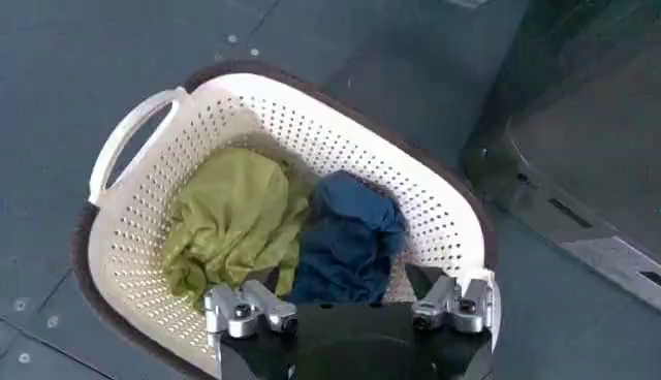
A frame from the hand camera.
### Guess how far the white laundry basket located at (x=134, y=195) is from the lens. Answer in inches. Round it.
It's roughly 13 inches from the lens.

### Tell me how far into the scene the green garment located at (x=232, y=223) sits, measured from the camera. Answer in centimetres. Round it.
Around 39 centimetres.

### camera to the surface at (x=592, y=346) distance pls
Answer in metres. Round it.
Approximately 0.58 metres.

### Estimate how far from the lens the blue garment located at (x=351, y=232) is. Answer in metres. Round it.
0.45 metres or so.

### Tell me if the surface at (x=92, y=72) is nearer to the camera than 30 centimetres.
No

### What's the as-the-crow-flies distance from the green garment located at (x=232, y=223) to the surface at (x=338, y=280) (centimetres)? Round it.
15 centimetres or so.

